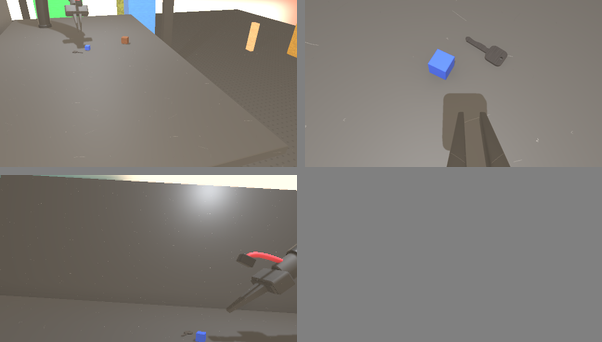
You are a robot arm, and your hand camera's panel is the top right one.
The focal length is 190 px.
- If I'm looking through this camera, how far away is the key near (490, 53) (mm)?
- Approximately 230 mm
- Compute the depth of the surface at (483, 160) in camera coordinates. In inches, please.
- Approximately 7.3 in
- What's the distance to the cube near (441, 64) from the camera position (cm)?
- Approximately 20.1 cm
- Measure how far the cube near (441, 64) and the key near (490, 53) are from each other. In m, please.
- Approximately 0.066 m
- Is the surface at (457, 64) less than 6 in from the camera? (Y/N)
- N
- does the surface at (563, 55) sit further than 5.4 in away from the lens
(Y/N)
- Y
